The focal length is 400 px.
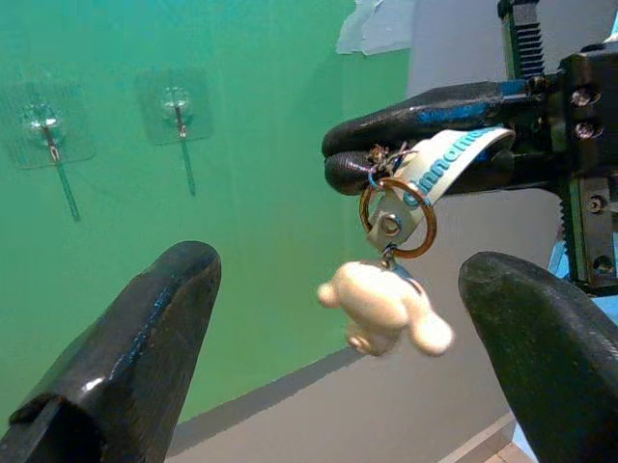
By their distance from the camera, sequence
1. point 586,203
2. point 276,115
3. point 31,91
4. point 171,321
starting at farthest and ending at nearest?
1. point 276,115
2. point 31,91
3. point 586,203
4. point 171,321

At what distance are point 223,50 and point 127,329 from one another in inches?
12.19

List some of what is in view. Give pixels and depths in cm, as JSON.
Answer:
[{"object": "keys", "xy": [390, 290], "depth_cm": 13.1}]

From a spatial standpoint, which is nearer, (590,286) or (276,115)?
(590,286)

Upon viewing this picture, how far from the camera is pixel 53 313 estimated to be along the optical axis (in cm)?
33.2

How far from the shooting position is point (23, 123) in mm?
276

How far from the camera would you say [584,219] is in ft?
0.413

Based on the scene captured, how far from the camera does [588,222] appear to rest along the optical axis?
0.126 meters

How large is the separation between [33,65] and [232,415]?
421mm

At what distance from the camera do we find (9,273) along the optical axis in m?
0.306

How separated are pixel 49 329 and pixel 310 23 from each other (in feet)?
1.159

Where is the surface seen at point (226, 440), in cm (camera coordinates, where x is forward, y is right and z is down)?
(50.2, -11.3, 26.9)

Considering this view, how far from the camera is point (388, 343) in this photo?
0.139m

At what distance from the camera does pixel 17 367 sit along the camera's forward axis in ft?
1.097

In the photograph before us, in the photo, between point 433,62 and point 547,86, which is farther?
point 433,62

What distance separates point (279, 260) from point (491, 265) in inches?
13.56

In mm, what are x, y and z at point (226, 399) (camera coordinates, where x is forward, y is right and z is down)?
(467, -104, 201)

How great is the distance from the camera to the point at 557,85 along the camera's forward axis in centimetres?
12.3
